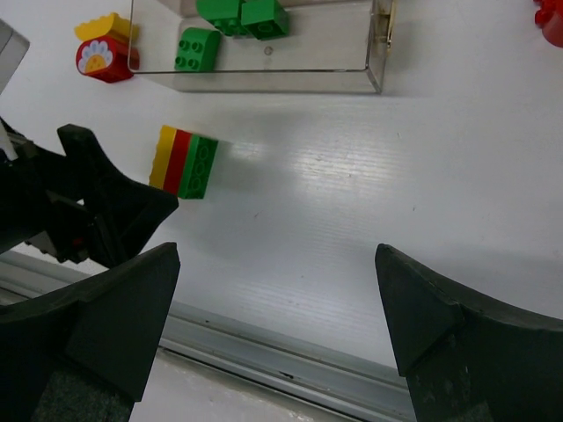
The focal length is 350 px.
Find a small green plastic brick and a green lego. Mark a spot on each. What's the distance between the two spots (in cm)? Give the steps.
Small green plastic brick: at (198, 46), depth ≈ 32.6 cm
Green lego: at (202, 147), depth ≈ 33.5 cm
Gap across the image ≈ 9.5 cm
Depth gap = 33.5 − 32.6 = 0.9 cm
Distance = √(gap across the image² + depth gap²) = √(9.5² + 0.9²) = 9.5 cm
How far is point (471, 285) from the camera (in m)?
0.263
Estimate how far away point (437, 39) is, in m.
0.268
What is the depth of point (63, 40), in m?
0.439
